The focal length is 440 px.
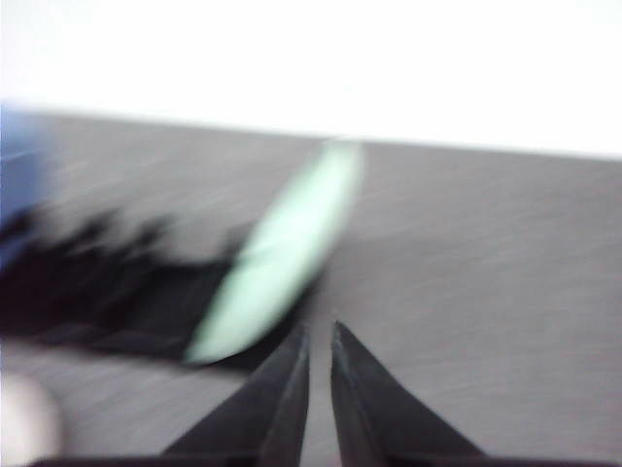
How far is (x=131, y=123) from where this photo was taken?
31.80 inches

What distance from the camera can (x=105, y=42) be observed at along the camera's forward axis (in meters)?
0.741

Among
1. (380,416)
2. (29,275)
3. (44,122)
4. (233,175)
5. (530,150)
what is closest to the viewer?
(380,416)

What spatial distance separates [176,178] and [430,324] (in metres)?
0.427

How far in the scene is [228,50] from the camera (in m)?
0.713

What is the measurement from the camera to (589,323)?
0.425 m

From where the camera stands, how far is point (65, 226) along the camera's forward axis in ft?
1.822

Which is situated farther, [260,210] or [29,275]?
[260,210]

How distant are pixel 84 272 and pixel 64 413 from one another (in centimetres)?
15.0

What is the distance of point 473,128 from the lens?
27.93 inches

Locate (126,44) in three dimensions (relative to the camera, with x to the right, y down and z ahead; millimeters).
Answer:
(-321, -314, 737)

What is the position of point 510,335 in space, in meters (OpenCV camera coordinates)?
(0.179, 0.096, 0.413)

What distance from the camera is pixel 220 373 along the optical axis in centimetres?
38.0

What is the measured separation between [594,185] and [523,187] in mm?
104

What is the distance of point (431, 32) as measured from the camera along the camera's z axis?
644 mm

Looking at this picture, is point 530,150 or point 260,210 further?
point 530,150

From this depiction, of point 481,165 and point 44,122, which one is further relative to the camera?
point 44,122

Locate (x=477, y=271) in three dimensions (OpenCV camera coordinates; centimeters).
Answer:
(17.4, 4.3, 48.5)

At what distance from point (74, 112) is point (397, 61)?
23.74 inches

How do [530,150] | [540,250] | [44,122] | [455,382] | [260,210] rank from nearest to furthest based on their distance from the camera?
[455,382], [540,250], [260,210], [530,150], [44,122]

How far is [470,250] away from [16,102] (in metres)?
0.871

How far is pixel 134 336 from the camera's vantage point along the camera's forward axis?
0.404 metres

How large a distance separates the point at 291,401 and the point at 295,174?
586 millimetres
